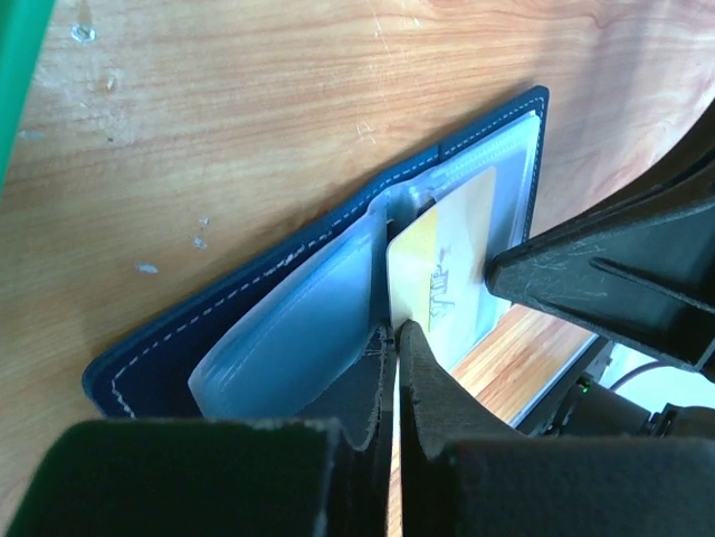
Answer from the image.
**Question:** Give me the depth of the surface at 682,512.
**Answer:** Approximately 2.8 centimeters.

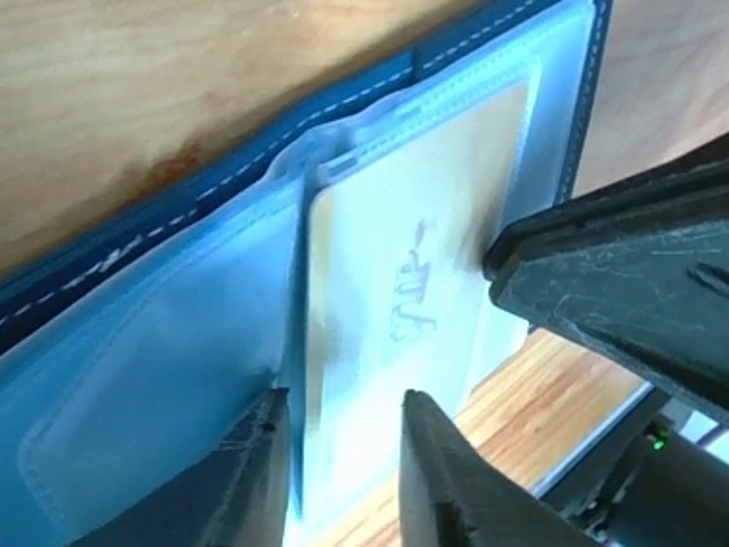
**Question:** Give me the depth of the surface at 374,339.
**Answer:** Approximately 15.5 centimeters.

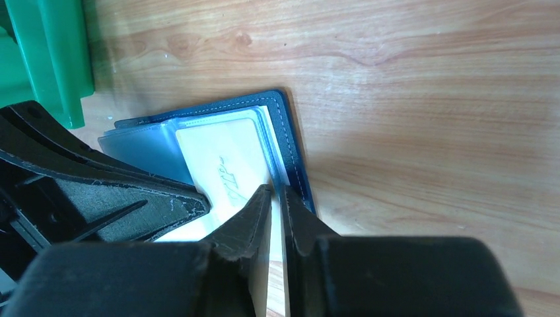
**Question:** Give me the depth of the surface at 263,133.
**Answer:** Approximately 13.7 centimeters.

